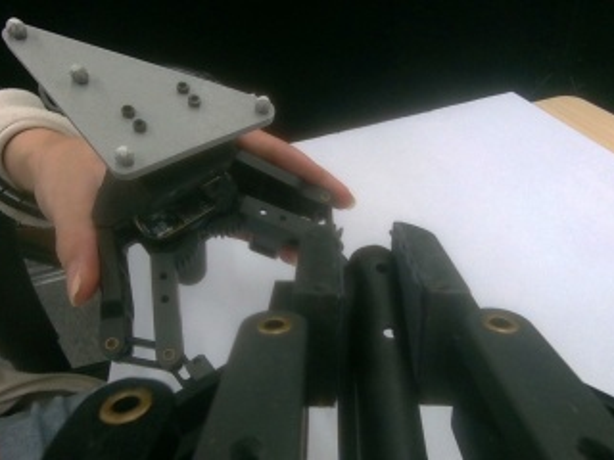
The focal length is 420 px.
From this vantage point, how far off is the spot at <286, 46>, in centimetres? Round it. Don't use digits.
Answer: ninety-two centimetres
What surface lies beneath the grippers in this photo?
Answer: A large white sheet lies beneath them, with a bit of light wood-coloured surface showing at its edge.
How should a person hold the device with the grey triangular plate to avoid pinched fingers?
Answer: Keep fingers clear of the moving linkages.
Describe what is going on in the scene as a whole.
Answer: A person's hand on the left holds a dark mechanical gripper topped with a triangular grey plate. In the foreground, the jaws of the camera's own gripper are on either side of a black cylindrical object. The background at the top is very dark.
